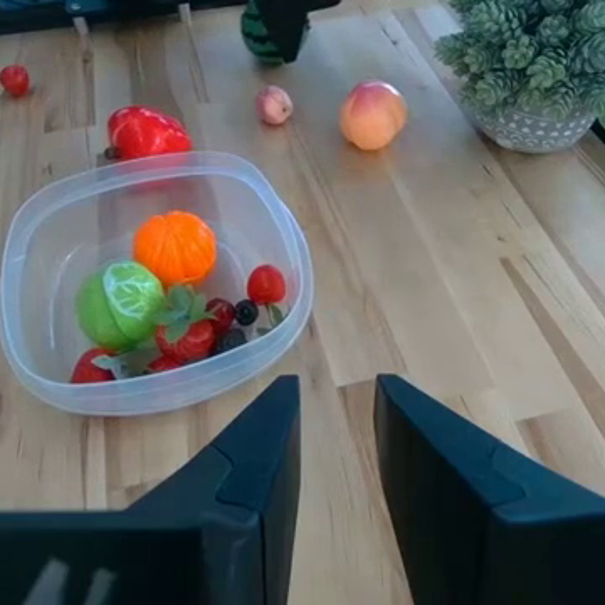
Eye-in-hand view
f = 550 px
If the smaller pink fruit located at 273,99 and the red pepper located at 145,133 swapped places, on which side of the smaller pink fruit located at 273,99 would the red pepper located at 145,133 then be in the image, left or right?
right
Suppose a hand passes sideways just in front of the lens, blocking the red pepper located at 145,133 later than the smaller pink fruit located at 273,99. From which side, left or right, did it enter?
right
